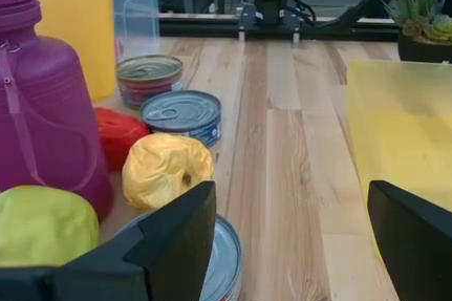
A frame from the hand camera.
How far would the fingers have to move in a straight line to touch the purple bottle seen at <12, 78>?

17.9 centimeters

